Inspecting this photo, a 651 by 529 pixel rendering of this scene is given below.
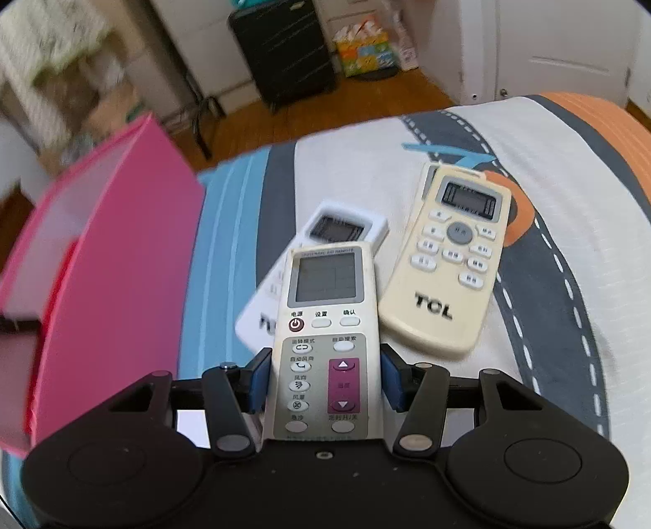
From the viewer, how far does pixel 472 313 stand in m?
0.148

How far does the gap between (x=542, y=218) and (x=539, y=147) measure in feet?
0.329

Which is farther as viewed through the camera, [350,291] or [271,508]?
[350,291]

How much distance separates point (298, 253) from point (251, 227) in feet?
0.364

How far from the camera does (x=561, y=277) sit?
162 millimetres

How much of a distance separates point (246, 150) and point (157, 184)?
43.35 inches

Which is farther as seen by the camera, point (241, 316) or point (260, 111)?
point (260, 111)

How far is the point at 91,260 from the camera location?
0.149m

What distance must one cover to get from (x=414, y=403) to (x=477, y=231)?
13.4 centimetres

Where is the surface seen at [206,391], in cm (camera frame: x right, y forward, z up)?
(-3.3, 7.6, -3.5)

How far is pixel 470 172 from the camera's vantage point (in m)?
0.214

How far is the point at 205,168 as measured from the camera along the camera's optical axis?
124.0cm

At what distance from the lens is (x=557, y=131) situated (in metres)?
0.242

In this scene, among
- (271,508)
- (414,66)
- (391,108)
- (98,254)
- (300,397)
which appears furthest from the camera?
(414,66)

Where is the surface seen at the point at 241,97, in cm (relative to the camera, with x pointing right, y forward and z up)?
(-44.5, 144.9, 90.5)

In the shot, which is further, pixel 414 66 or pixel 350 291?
pixel 414 66

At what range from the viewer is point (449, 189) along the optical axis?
7.55 inches

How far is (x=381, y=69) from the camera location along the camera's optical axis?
1367mm

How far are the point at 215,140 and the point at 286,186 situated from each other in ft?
4.289

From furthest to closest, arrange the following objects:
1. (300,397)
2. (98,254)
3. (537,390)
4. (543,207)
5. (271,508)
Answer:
(543,207)
(98,254)
(537,390)
(300,397)
(271,508)

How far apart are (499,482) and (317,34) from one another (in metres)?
1.499

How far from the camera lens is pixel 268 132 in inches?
49.85

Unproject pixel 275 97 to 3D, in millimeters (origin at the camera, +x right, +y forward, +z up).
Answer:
(-232, 1305, 797)
